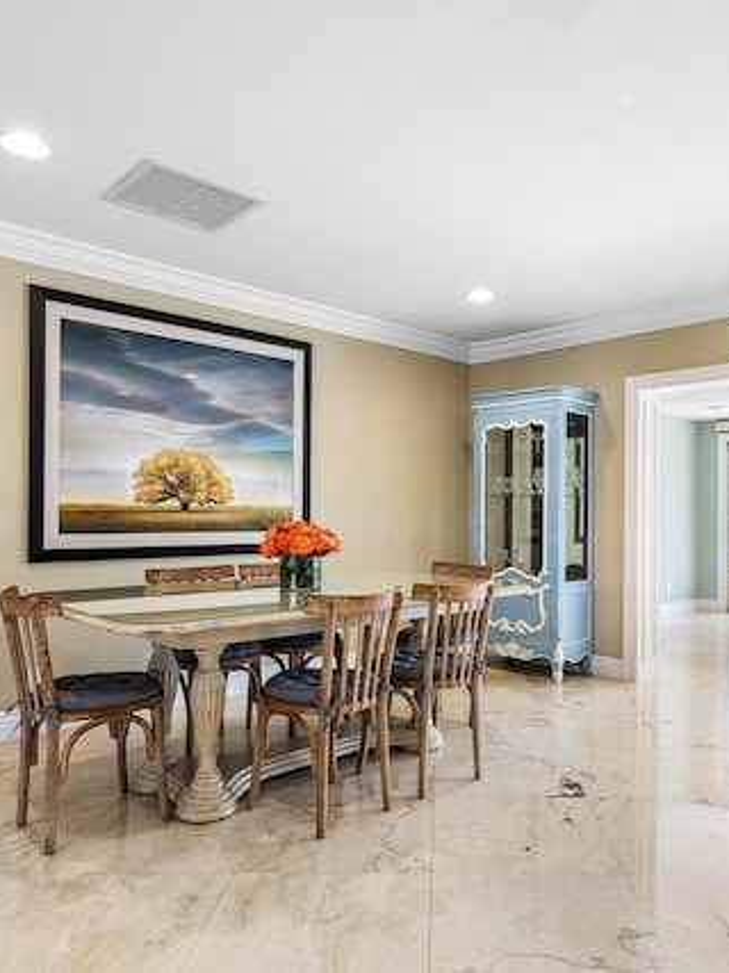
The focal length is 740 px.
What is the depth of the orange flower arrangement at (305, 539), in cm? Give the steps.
Endpoints: (260, 542), (341, 542)
Real size ≈ 38.3 cm
Apparent size = 341 - 260 = 81 px
Depth = focal length × real size / apparent size = 740 × 38.3 / 81 = 349.9 cm
